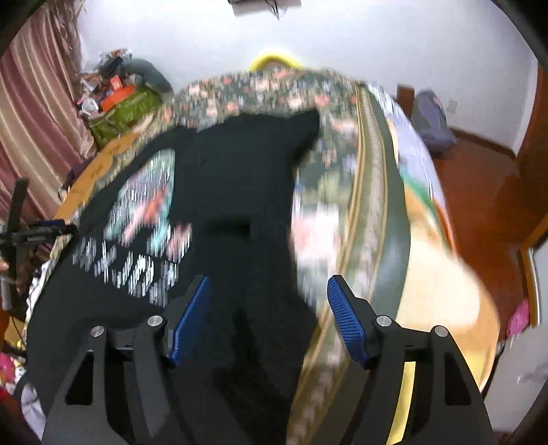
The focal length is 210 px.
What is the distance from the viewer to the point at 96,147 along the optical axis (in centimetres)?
133.2

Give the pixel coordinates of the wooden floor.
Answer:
(486, 192)

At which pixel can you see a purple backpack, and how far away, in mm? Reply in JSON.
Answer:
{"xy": [432, 120], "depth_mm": 824}

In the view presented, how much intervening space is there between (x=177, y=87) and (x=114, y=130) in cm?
61.0

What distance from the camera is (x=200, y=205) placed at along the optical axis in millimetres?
218

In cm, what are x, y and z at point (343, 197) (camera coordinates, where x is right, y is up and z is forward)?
(7.8, 3.1, 20.6)

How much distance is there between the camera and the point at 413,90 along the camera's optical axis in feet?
1.699

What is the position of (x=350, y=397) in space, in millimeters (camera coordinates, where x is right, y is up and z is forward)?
(70, -142, 124)

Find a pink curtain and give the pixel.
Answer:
(38,113)

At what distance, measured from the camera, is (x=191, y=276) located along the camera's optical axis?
18.3 centimetres

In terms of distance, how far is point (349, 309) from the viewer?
79 mm

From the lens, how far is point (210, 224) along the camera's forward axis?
0.671 feet

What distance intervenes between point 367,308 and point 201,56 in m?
1.684

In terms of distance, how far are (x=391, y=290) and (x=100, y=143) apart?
6.975ft

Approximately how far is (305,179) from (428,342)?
20.4cm

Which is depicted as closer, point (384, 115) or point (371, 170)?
point (371, 170)

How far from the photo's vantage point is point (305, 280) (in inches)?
7.29

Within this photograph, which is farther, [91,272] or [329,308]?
[91,272]

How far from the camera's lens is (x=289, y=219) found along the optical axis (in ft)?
0.647

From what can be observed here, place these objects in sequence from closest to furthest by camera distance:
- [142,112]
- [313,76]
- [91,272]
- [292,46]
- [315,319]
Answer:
[315,319]
[91,272]
[313,76]
[292,46]
[142,112]
